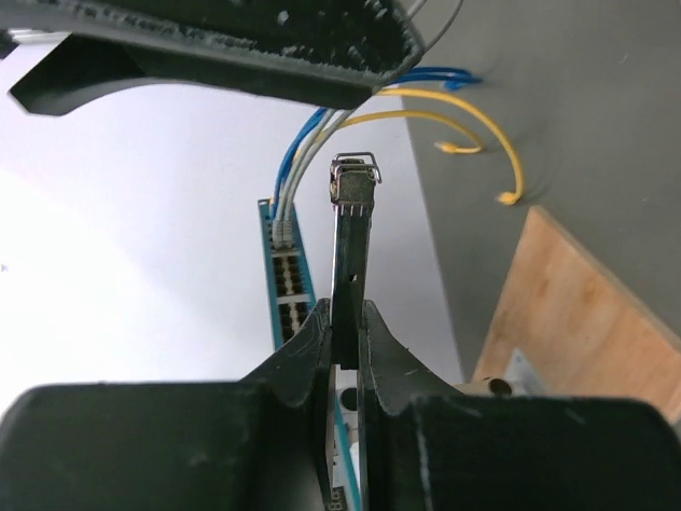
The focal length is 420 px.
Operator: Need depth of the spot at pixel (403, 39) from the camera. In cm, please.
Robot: 8.6 centimeters.
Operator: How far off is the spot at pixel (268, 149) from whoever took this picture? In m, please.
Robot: 0.746 meters.
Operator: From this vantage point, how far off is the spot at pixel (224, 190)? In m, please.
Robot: 0.725 meters.
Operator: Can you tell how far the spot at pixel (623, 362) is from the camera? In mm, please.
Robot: 359 millimeters.
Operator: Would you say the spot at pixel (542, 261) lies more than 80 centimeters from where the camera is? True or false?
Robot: False.
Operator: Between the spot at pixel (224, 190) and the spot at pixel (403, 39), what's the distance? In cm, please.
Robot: 67.6 centimeters.
